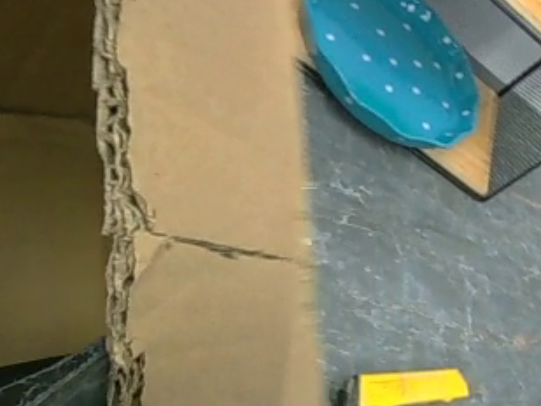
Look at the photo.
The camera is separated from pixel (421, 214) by 58.0 cm.
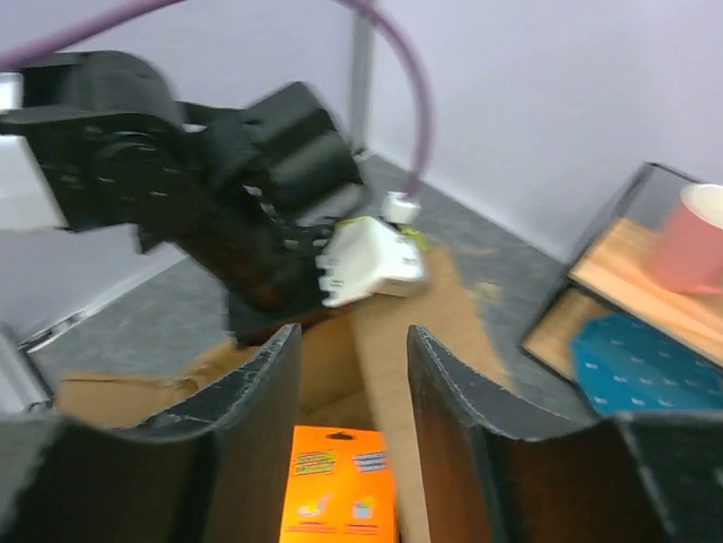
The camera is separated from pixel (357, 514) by 42.3 cm.
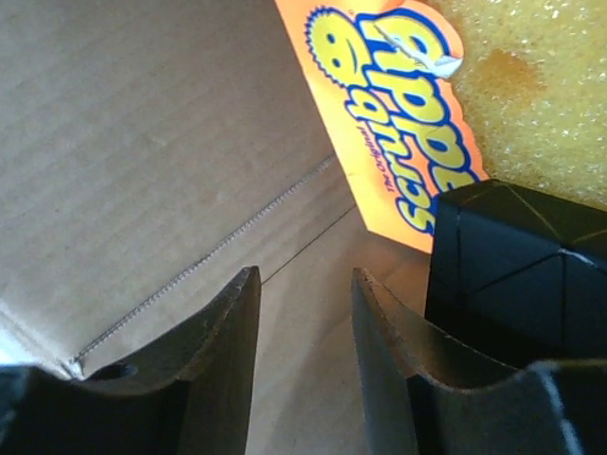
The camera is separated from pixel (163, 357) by 8.2 cm.
